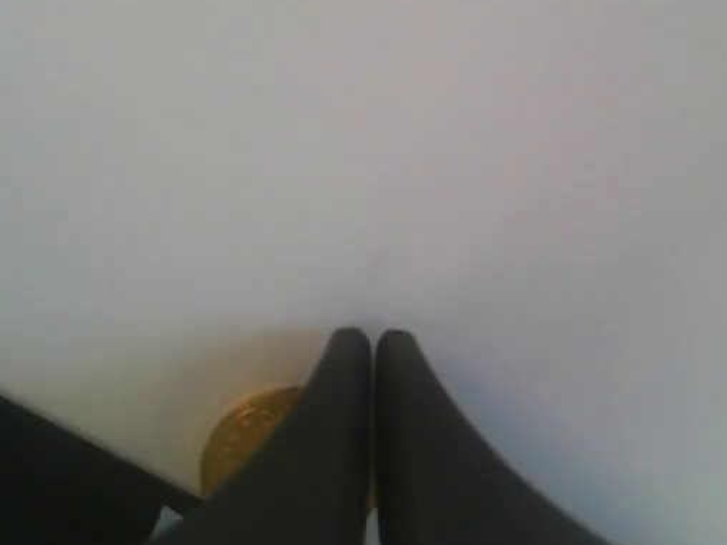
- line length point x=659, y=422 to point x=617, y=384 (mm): 12
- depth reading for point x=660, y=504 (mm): 147
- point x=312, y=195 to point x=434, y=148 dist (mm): 23
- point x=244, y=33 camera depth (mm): 113
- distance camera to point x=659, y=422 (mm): 141
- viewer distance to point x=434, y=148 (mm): 121
